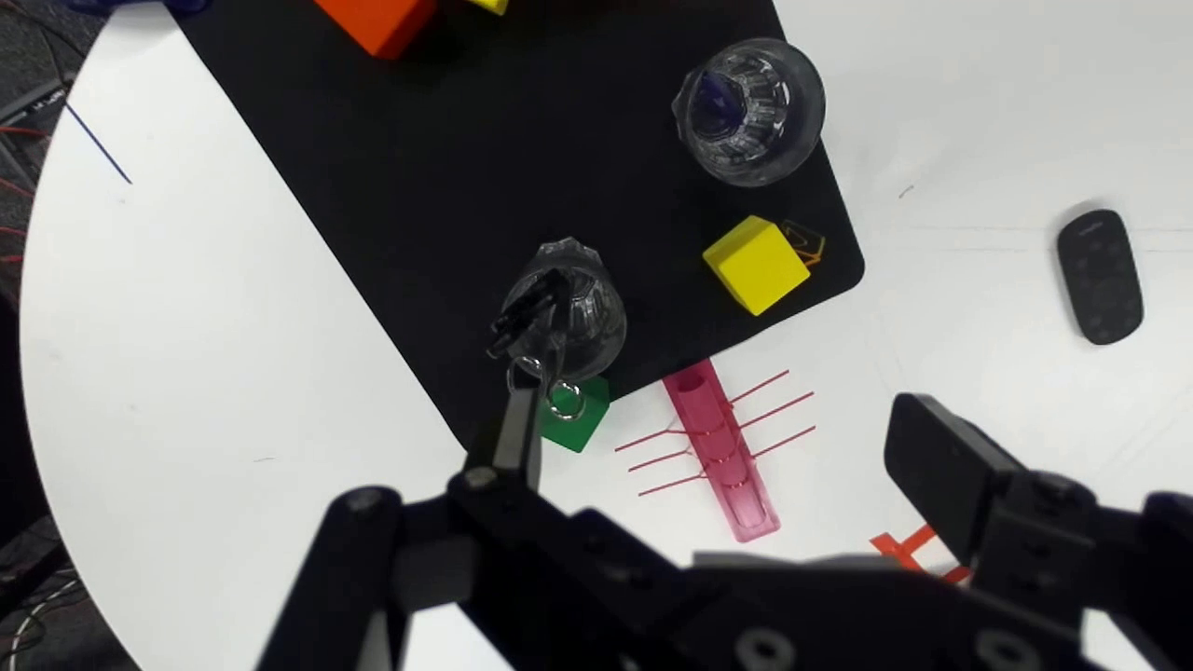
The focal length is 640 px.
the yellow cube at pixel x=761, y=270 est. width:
0.053 meters
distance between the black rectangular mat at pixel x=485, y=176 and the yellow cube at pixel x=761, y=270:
0.215 meters
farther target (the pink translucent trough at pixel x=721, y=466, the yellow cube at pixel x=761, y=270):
the pink translucent trough
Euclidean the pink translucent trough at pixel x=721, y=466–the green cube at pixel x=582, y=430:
0.136 meters
